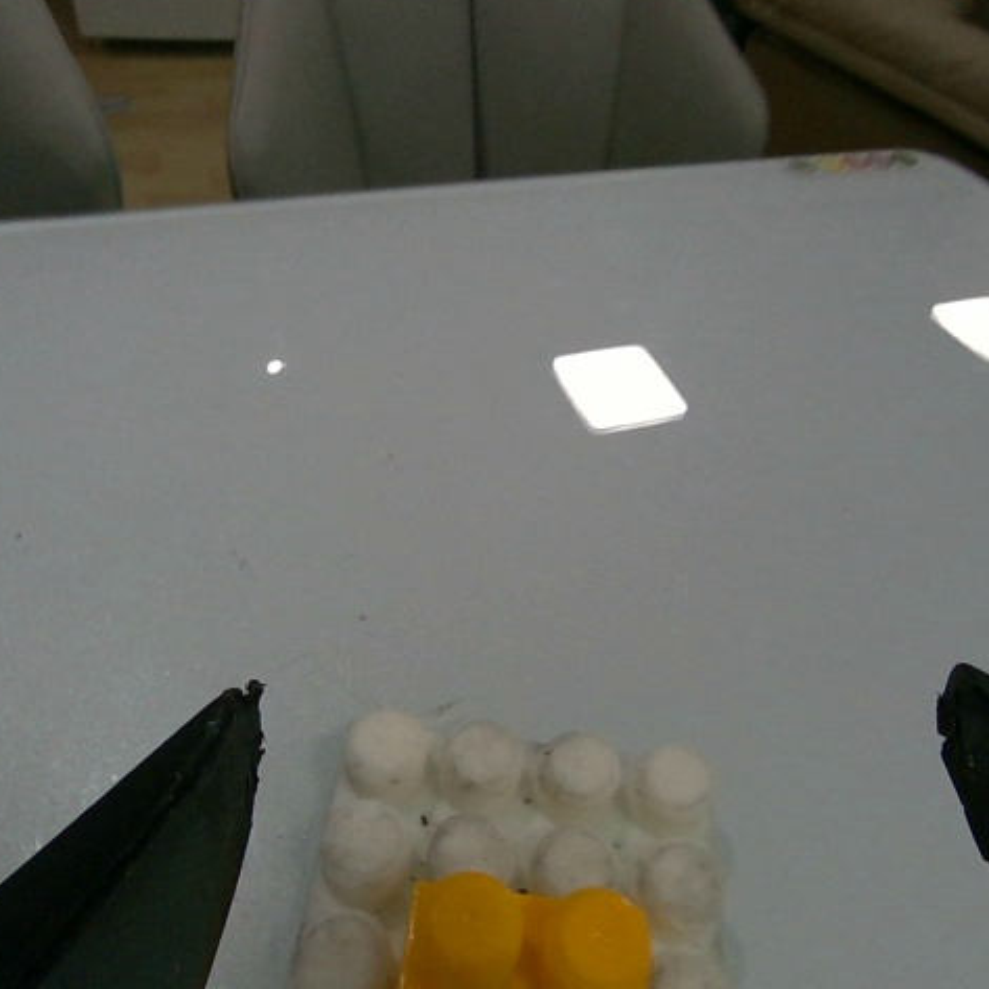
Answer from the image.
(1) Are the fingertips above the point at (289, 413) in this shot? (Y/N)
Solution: N
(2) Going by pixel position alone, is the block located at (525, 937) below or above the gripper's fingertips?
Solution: below
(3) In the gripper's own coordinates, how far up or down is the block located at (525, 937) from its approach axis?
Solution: down 12.2 centimetres
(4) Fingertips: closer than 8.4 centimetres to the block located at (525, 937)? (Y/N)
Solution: N
